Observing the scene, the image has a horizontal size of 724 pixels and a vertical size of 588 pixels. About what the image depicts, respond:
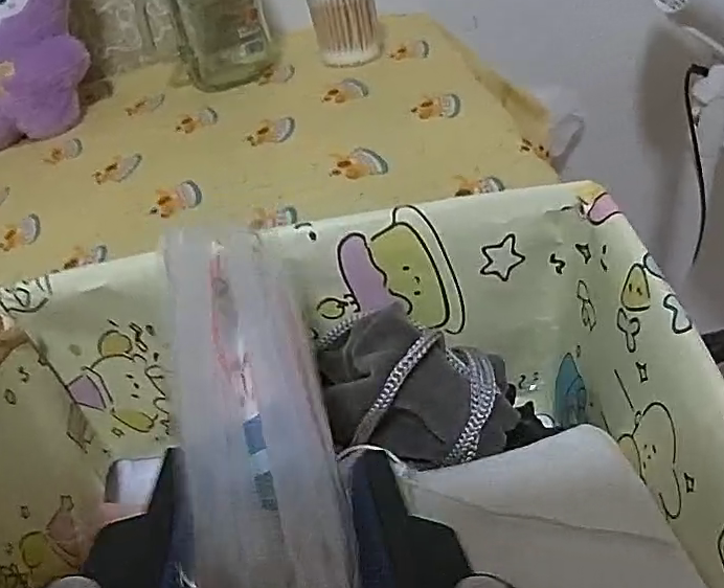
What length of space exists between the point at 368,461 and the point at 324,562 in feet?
0.067

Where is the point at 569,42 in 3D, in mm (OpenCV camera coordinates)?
(238, -278, 658)

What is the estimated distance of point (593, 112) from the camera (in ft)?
2.358

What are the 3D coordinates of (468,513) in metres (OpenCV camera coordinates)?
(0.023, 0.046, 0.131)

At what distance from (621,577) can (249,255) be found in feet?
0.337

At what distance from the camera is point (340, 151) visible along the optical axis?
408 mm

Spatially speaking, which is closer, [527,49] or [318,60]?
[318,60]

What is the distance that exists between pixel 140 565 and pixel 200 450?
0.029 meters

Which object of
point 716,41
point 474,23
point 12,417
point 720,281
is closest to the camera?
point 12,417

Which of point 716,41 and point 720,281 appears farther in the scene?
point 720,281

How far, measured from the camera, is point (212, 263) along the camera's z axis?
0.438 feet

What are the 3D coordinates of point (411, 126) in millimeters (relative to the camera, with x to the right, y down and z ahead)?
(35, -112, 421)

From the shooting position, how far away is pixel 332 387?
0.557ft

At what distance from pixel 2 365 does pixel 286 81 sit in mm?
400

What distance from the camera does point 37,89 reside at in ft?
1.595

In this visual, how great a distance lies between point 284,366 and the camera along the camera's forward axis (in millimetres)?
117

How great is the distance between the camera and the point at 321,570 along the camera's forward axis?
0.093 m

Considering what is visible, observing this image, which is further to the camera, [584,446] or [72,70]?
[72,70]

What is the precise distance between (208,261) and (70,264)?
269 mm

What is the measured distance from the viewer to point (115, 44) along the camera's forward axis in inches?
22.94

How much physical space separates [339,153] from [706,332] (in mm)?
913

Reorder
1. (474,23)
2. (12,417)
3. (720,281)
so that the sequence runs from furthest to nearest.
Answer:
(720,281)
(474,23)
(12,417)

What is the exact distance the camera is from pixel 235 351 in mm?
120
